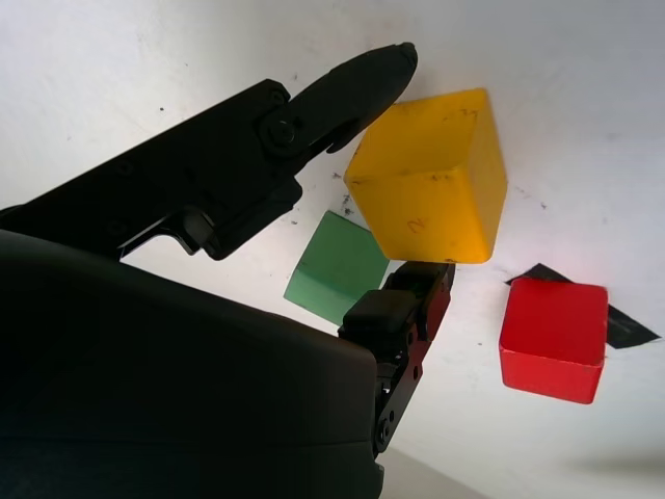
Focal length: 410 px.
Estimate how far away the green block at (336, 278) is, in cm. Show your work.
Actual size ≈ 6.1 cm
Edge pixels: (318, 314), (362, 228)
Size in pixels = sqrt((362 - 318)^2 + (314 - 228)^2) = 97 px
Depth = focal length * actual size / size in pixels = 410 * 6.1 / 97 = 25.8 cm
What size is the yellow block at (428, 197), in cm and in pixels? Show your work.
Actual size ≈ 6.7 cm
Edge pixels: (410, 102), (440, 260)
Size in pixels = sqrt((440 - 410)^2 + (260 - 102)^2) = 161 px
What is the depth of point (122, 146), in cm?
29.3
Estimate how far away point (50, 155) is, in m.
0.35
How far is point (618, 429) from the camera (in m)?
0.34
